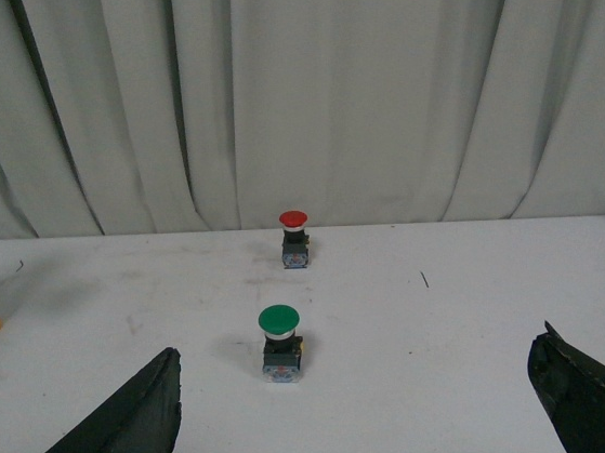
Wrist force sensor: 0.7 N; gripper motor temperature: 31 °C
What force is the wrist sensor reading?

0.7 N

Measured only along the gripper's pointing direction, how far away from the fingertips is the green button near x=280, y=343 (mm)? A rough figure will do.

229 millimetres

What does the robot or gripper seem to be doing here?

Probably reaching to press or pick up a button

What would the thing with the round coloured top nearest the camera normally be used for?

It is a push button, normally pressed to start or switch something on a machine.

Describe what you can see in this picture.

Two push buttons, one green and one red, stand on a white table in front of a pale grey curtain, with dark gripper fingers at the lower corners.

